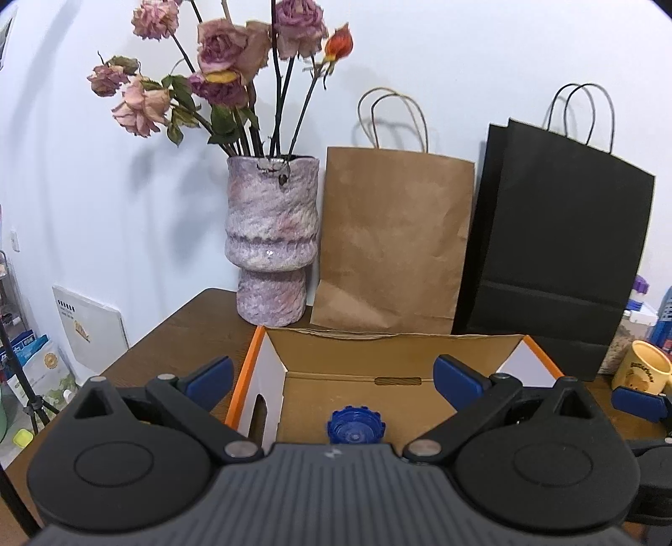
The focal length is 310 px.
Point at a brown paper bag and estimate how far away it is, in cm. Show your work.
Location: (395, 215)
Endpoints: (323, 205), (469, 219)
Size in pixels = sqrt((469 - 323)^2 + (219 - 205)^2) = 147 px
Physical size ≈ 20.3 cm
Distance = focal length * physical size / size in pixels = 310 * 20.3 / 147 = 42.8 cm
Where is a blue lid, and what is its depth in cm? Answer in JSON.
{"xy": [351, 425], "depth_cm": 27.2}
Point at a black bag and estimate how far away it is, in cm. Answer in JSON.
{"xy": [561, 220], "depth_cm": 30.6}
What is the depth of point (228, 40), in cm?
21.6
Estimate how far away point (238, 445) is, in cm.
6.0
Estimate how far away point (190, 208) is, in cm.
54.0
